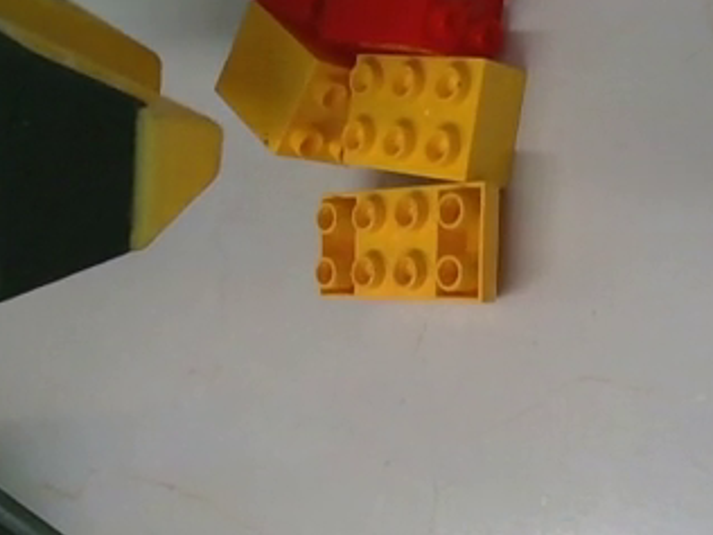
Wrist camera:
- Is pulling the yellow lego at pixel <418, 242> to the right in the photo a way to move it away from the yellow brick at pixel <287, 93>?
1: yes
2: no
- 1: yes
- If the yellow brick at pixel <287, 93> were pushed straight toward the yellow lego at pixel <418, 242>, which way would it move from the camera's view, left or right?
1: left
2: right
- 2: right
